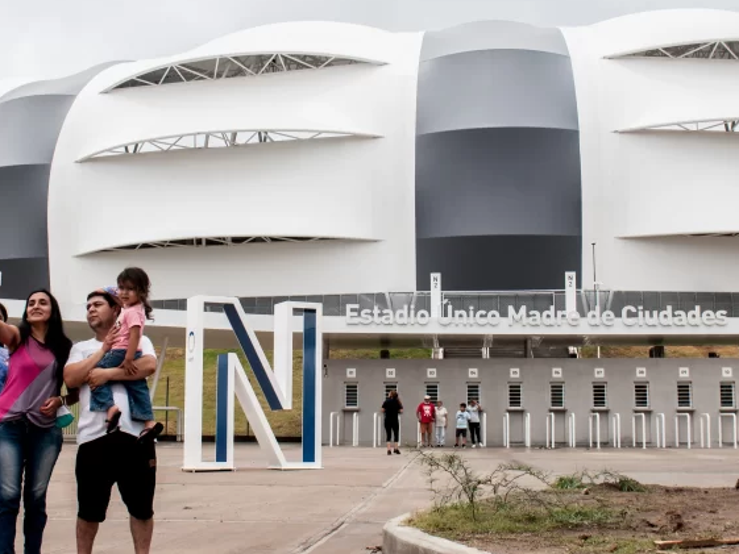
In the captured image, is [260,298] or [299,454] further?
[260,298]

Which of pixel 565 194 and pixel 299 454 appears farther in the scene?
pixel 565 194

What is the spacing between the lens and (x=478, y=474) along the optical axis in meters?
16.0

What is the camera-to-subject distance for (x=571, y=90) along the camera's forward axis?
121 ft

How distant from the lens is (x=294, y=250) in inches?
1447

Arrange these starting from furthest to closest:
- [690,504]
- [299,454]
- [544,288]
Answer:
[544,288] → [299,454] → [690,504]

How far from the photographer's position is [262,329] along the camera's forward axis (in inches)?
1189

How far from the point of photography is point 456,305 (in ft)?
103

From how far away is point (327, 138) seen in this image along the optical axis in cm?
3688

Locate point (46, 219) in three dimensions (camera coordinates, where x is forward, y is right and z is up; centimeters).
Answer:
(3956, -1271, 228)

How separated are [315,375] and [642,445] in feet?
46.0

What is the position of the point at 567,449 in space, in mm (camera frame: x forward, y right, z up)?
(26876, 5178, -4527)

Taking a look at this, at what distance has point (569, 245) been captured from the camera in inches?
1382

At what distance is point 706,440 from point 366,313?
1023 centimetres

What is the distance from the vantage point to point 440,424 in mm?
27687

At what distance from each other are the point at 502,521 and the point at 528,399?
21.9 m

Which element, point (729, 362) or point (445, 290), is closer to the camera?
point (729, 362)

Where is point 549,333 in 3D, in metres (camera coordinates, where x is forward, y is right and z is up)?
(30.00, 5.28, -1.66)

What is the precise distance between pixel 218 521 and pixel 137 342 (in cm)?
426

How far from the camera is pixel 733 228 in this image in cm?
3505

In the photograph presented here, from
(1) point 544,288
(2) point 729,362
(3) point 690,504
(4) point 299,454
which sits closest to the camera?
(3) point 690,504

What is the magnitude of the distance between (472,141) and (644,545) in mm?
29788

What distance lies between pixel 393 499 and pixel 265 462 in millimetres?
8254
